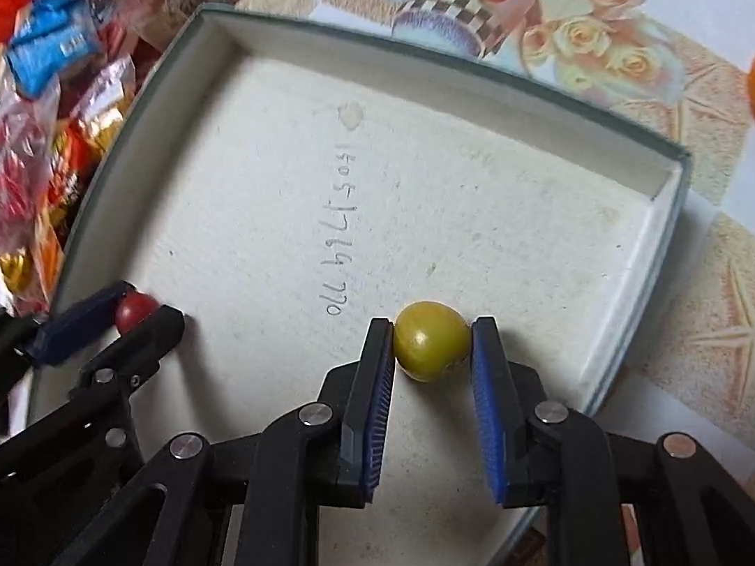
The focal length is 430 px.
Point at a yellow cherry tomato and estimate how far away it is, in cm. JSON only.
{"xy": [430, 332], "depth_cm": 11.3}
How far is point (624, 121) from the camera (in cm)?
10.8
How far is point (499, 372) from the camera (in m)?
0.090
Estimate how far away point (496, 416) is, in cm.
7.6
